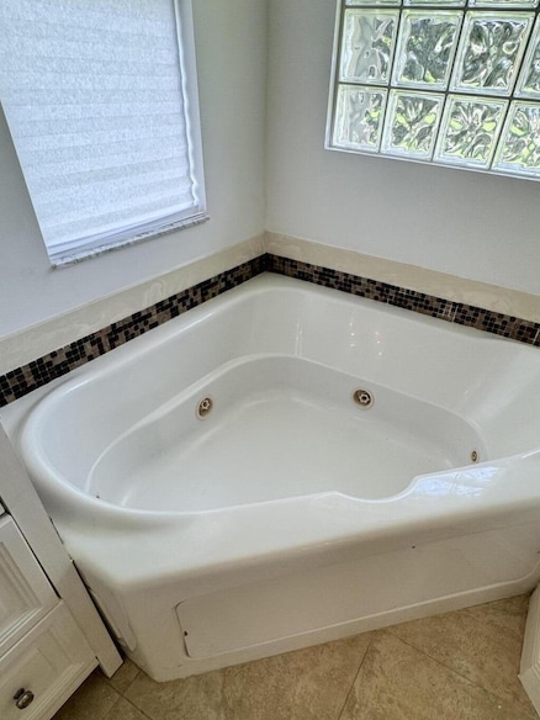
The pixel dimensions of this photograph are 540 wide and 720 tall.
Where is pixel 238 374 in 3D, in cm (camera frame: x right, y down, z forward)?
(-12, 7, 178)

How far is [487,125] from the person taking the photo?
4.41 feet

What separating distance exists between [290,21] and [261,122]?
303mm

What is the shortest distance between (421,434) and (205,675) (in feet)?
3.52

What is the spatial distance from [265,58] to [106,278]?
0.96 metres

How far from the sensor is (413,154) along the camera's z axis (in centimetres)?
150

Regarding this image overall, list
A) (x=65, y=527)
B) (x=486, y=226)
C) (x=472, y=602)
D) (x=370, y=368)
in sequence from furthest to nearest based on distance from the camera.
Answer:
1. (x=370, y=368)
2. (x=486, y=226)
3. (x=472, y=602)
4. (x=65, y=527)

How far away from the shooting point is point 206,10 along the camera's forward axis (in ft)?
4.60

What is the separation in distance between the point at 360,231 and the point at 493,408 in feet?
2.64

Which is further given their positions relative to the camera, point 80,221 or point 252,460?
point 252,460

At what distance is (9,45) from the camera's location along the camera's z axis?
1.05m

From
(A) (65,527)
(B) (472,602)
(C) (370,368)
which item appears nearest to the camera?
(A) (65,527)

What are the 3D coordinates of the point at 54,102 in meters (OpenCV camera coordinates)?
(-0.50, -0.60, 1.15)

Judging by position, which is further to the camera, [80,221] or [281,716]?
[80,221]

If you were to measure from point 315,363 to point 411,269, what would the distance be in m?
0.52

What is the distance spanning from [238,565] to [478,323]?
122 centimetres

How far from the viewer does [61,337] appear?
1.31m

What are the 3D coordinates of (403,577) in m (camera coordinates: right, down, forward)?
(0.34, 0.56, 1.05)

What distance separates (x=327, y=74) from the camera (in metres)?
1.55

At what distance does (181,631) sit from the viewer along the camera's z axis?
960mm

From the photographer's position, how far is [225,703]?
1.04 meters

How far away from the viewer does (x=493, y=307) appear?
59.7 inches

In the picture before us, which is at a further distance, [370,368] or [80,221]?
[370,368]
